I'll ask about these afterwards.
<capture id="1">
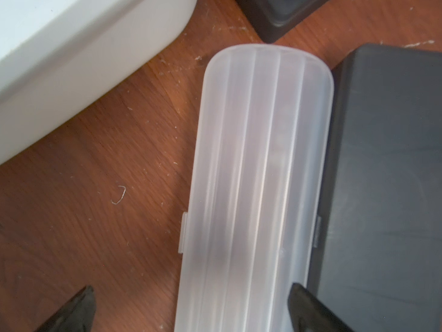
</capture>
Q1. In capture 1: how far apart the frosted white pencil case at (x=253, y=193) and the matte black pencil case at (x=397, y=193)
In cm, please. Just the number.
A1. 7.4

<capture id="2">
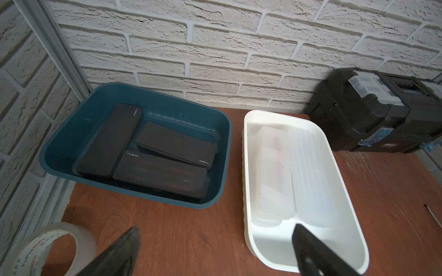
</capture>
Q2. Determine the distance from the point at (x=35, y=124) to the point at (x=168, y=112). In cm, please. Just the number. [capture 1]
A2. 7.5

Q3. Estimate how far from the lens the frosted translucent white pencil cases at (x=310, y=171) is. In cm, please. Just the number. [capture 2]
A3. 35.1

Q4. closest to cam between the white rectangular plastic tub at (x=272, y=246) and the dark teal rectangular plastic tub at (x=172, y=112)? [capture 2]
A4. white rectangular plastic tub

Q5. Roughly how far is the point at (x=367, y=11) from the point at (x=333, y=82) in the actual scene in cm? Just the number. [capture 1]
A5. 5.1

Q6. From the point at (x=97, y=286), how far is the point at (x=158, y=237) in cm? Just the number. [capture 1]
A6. 5.7

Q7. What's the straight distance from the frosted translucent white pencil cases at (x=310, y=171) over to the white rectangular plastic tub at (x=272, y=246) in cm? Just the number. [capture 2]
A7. 17.5

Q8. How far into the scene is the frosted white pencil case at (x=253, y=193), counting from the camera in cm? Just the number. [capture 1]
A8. 13.8

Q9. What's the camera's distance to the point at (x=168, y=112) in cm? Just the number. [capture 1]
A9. 13.8

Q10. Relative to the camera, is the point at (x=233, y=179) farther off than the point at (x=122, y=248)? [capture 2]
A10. yes

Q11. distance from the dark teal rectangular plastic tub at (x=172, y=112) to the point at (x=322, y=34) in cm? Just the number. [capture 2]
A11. 45.9

